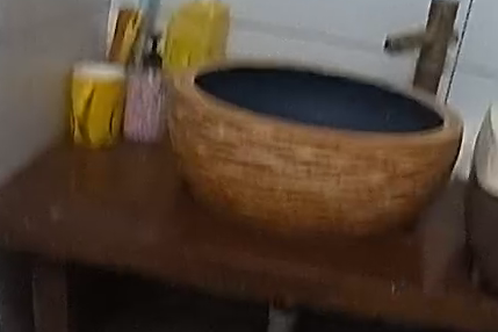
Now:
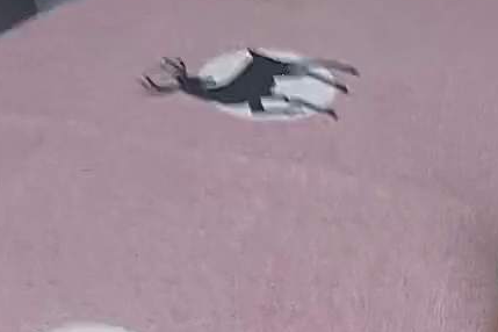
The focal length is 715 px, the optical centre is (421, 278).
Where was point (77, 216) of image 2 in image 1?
out of view
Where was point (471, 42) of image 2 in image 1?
out of view
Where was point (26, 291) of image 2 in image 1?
out of view
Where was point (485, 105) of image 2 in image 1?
out of view
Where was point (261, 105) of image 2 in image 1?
out of view
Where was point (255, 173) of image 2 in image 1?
out of view
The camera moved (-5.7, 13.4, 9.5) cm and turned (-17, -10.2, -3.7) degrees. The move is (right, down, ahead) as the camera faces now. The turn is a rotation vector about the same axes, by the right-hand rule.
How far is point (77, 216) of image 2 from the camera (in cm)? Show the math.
Match in image 1: out of view, so can't triangulate
Estimated depth: about 26.5 cm
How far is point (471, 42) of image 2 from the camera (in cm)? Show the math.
Match in image 1: out of view, so can't triangulate
Estimated depth: about 42.3 cm
